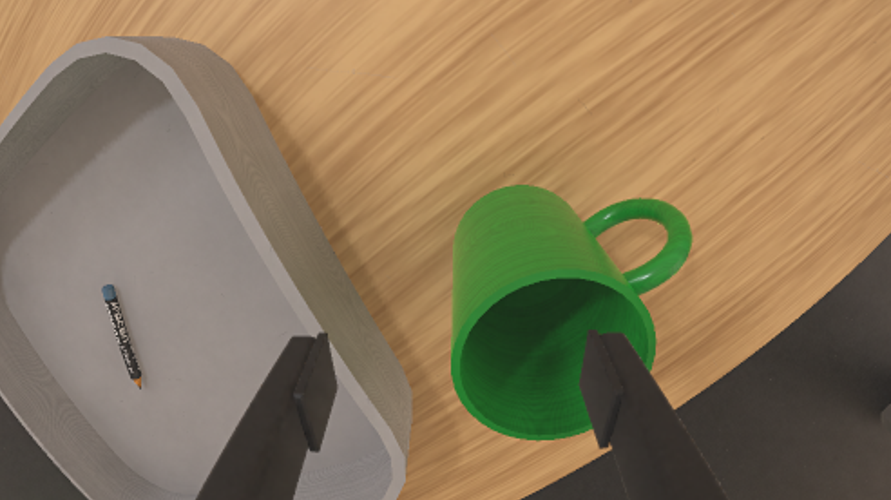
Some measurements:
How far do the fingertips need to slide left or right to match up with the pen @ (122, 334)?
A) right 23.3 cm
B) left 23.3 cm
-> B) left 23.3 cm
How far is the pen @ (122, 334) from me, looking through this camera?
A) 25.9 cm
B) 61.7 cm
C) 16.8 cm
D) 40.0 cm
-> A) 25.9 cm
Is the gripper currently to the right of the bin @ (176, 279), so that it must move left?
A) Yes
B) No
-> A) Yes
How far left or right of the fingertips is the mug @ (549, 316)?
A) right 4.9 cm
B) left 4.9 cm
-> A) right 4.9 cm
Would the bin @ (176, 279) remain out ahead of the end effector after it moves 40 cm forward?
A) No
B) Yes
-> A) No
